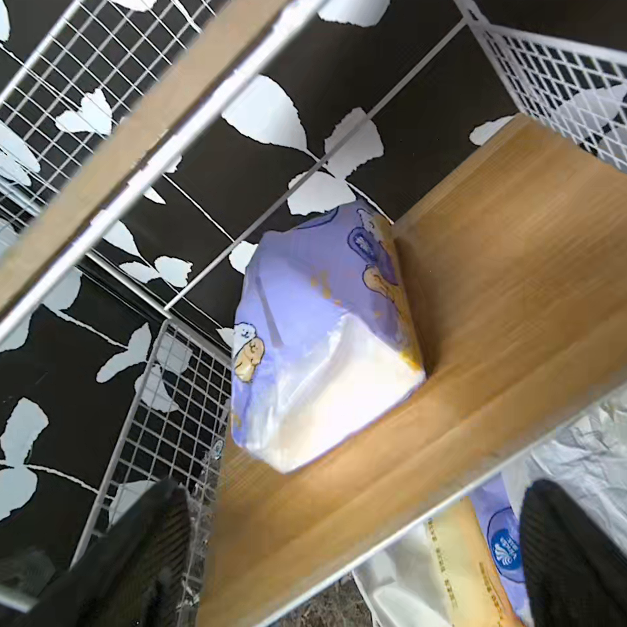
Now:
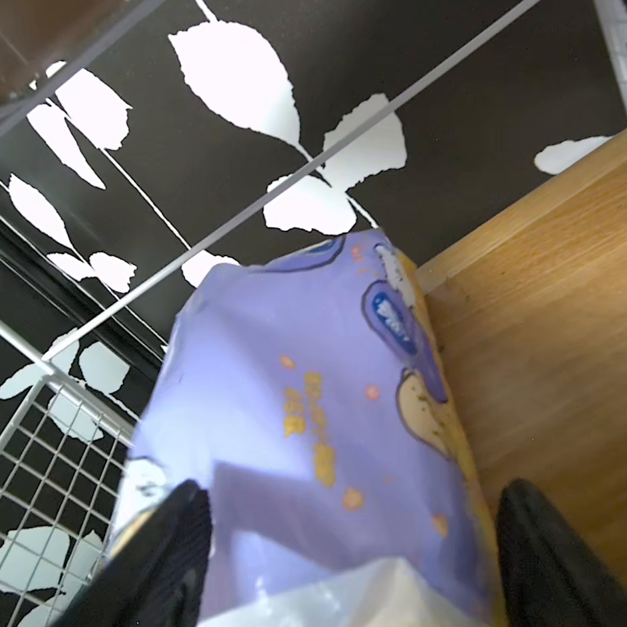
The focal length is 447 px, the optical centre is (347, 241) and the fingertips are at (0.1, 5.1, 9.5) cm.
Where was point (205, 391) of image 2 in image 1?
[273, 281]
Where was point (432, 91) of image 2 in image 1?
[393, 103]
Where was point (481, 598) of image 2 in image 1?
[397, 343]
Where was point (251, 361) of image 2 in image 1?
[292, 267]
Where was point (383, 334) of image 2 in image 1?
[358, 251]
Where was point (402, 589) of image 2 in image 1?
[358, 329]
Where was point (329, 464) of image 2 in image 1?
[328, 293]
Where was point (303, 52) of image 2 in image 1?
[302, 86]
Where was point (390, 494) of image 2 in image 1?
[354, 301]
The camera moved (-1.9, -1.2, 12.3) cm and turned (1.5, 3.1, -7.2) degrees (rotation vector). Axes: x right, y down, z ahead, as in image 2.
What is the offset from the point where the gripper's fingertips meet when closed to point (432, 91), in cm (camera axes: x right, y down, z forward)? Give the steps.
In image 1: (393, 103)
Lens distortion: small
Corrected for the turn = (393, 103) rotated by (-1.5, -3.1, 7.2) degrees = (384, 122)
Disparity in x = 384 - 432 = -48 px
Pixels from centre = 384 - 347 = 37 px
Depth = (focal length × move right - pixels from centre × move ahead) / disparity = (447 × (-1.9) - 37 × 12.3) / (-48) = (-849.3 - 455.1) / (-48) = -1304.4 / (-48) = 27.2 cm
Right of the camera ≈ 5.2 cm
Down from the camera ≈ -8.5 cm
Offset = (right, down, depth) - fingertips = (5.2, -8.5, 27.2) - (0.1, 5.1, 9.5) = (5.1, -13.6, 17.7) cm
Between the fingers? no
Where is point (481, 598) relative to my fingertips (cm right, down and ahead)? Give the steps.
In image 1: (397, 343)
Lens distortion: small
Corrected for the turn = (397, 343) rotated by (-1.5, -3.1, 7.2) degrees = (359, 359)
Disparity in y = 359 - 598 = -239 px
Pixels from centre = 359 - 241 = 118 px
Depth = (focal length × move down - pixels from centre × move ahead) / disparity = (447 × (-1.2) - 118 × 12.3) / (-239) = (-536.4 - 1451.4) / (-239) = -1987.8 / (-239) = 8.3 cm
Right of the camera ≈ 2.5 cm
Down from the camera ≈ 6.2 cm
Offset = (right, down, depth) - fingertips = (2.5, 6.2, 8.3) - (0.1, 5.1, 9.5) = (2.4, 1.1, -1.2) cm
Between the fingers? maybe
